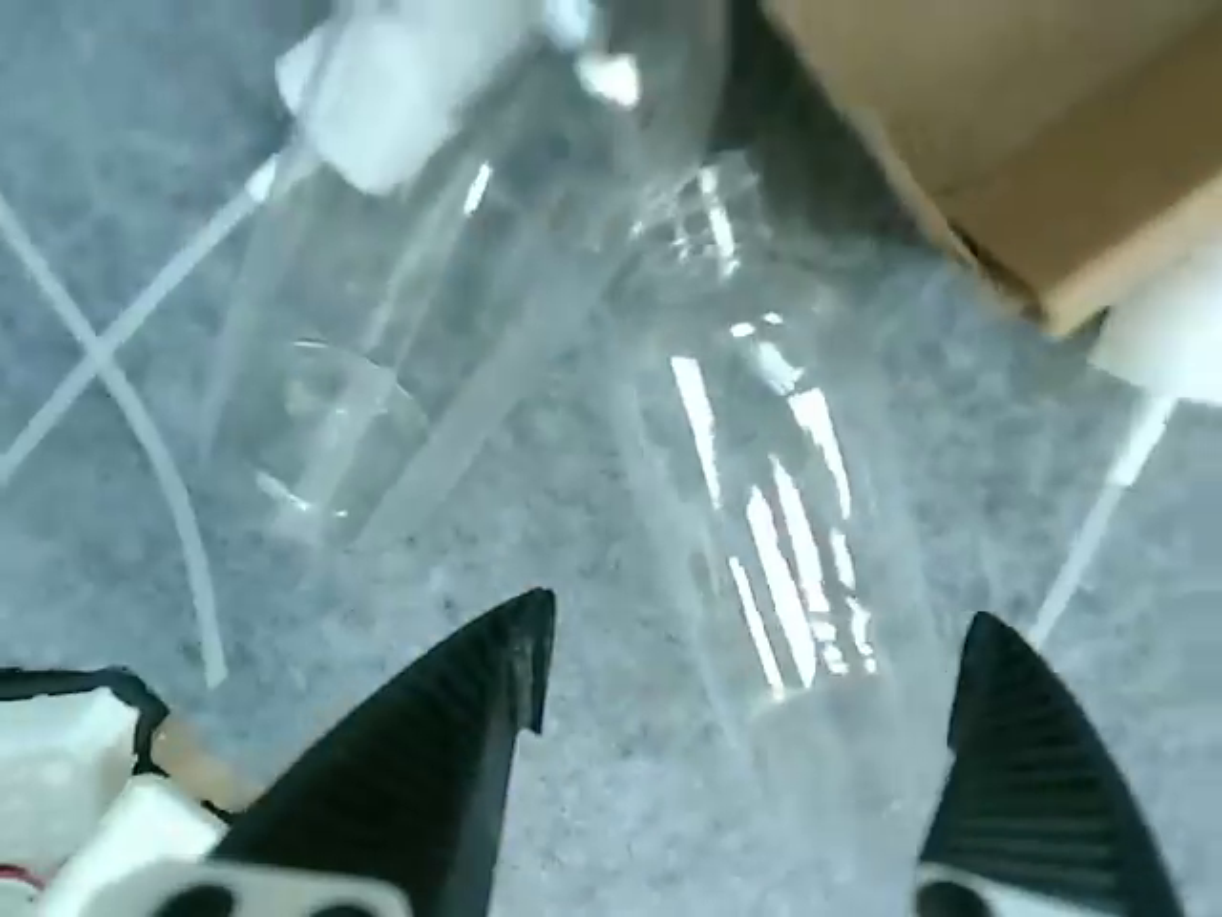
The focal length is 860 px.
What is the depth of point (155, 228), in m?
0.147
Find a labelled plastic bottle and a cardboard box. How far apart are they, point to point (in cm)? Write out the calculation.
Labelled plastic bottle: pixel (434, 249), depth: about 14.6 cm
Cardboard box: pixel (1045, 132), depth: about 13.2 cm
Difference across the image: about 9.7 cm
Depth difference = 14.6 - 13.2 = 1.4 cm
Straight-line distance = sqrt(difference across the image^2 + depth difference^2) = sqrt(9.7^2 + 1.4^2) = 9.8 cm
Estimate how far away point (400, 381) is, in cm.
15.6
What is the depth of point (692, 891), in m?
0.210
